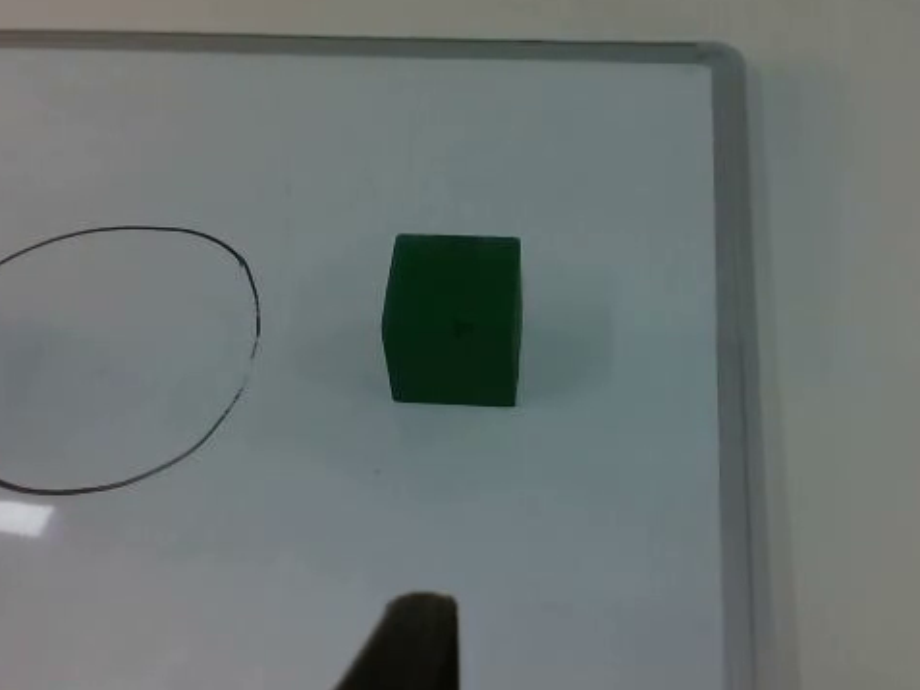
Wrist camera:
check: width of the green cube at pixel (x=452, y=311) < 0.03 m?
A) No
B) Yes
A)
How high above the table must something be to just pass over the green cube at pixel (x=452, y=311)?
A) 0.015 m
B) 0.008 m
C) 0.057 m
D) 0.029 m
C)
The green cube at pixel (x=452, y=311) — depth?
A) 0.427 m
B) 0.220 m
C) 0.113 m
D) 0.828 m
A)
